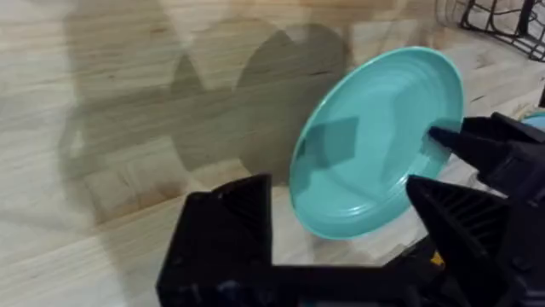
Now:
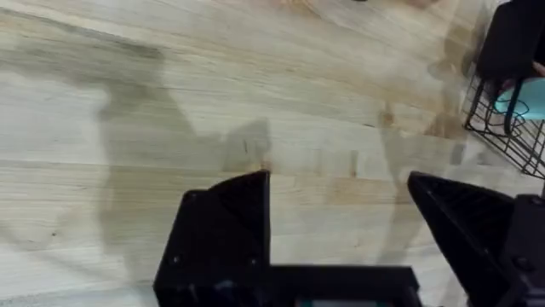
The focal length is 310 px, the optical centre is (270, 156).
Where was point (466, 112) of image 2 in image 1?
[462, 3]
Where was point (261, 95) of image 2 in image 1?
[115, 93]
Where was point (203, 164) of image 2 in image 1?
[57, 230]
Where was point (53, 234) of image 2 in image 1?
out of view
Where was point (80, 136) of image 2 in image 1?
out of view
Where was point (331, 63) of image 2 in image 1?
out of view
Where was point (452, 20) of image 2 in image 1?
out of view
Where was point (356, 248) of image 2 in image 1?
hidden
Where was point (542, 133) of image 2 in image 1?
out of view
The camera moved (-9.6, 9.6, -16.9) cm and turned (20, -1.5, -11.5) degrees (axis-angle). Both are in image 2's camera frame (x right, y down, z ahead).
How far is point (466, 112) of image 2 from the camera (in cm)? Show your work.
In image 1: (462, 3)
Lens distortion: small
Without the rotation = (462, 3) rotated by (-20, 1.5, 11.5) degrees = (472, 158)
Disparity in y = 158 - 112 = 46 px
Pixels from centre = 158 - 156 = 2 px
Depth = (focal length · move down - pixels from centre · move ahead) / disparity = (310 · 9.6 - 2 · (-16.9)) / 46 = (2976 - (-33.8)) / 46 = 3009.8 / 46 = 65.4 cm
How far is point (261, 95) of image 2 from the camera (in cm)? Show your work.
In image 1: (115, 93)
Lens distortion: small
Without the rotation = (115, 93) rotated by (-20, 1.5, 11.5) degrees = (133, 174)
Disparity in x = 133 - 261 = -128 px
Pixels from centre = 133 - 270 = -137 px
Depth = (focal length · move right - pixels from centre · move ahead) / disparity = (310 · (-9.6) - (-137) · (-16.9)) / (-128) = (-2976 - 2315.3) / (-128) = -5291.3 / (-128) = 41.3 cm
